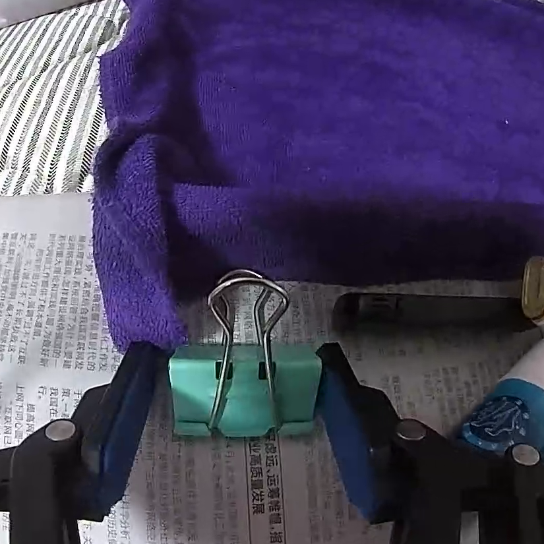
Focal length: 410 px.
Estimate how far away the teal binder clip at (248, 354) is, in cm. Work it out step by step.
True size ≈ 3.8 cm
Opposite edges: (175, 354), (315, 354)
Size in the image = 315 − 175 = 140 px
Distance = focal length × true size ÷ size in the image = 410 × 3.8 ÷ 140 = 11.1 cm
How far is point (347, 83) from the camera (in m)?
0.189
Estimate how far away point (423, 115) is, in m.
0.180
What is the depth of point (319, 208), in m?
0.109
